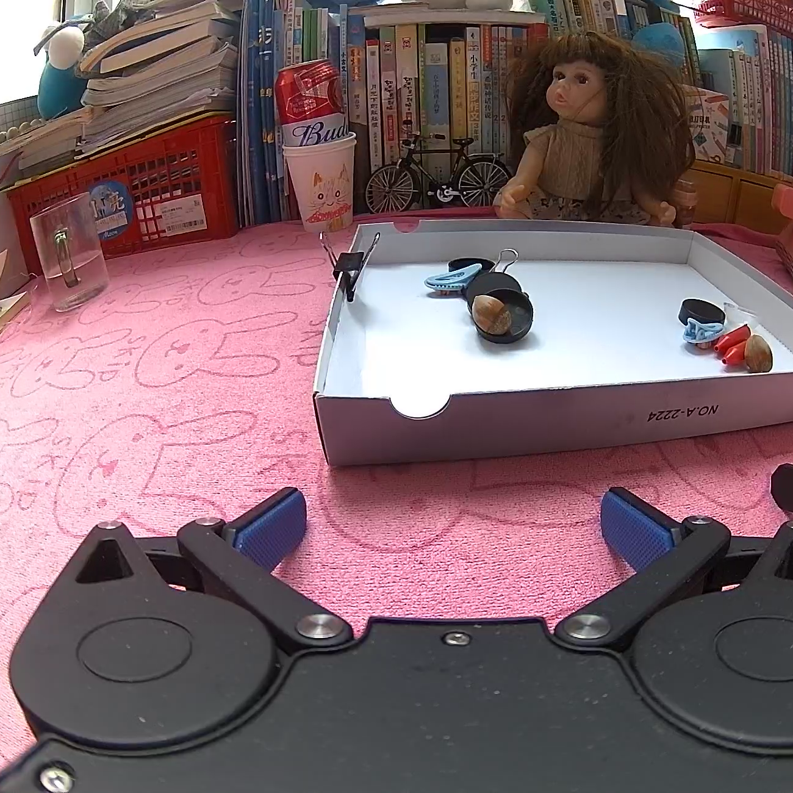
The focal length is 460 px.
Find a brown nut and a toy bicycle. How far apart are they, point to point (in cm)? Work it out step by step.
Brown nut: at (491, 315), depth ≈ 23.3 cm
Toy bicycle: at (477, 177), depth ≈ 47.8 cm
Gap across the image ≈ 19.8 cm
Depth gap = 47.8 - 23.3 = 24.5 cm
Straight-line distance = √(gap across the image² + depth gap²) = √(19.8² + 24.5²) = 31.5 cm
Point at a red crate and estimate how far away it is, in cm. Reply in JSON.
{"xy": [186, 161], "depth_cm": 39.7}
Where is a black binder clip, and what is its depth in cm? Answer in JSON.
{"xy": [349, 265], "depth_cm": 25.3}
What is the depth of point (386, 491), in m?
0.164
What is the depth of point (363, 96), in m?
0.432
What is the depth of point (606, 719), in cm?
4.1
